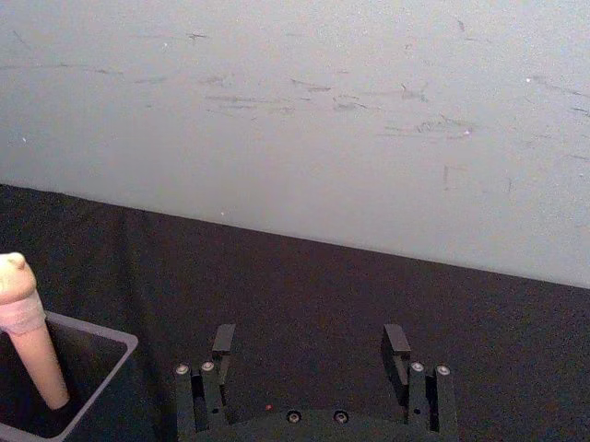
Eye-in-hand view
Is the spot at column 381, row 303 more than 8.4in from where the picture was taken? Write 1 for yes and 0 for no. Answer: 1
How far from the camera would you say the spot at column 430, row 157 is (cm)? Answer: approximately 36.9cm
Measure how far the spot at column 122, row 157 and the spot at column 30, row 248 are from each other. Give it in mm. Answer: approximately 149mm
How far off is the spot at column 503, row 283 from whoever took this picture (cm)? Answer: approximately 39.5cm
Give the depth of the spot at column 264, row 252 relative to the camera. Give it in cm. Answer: approximately 42.2cm
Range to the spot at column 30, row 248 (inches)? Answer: approximately 16.2in
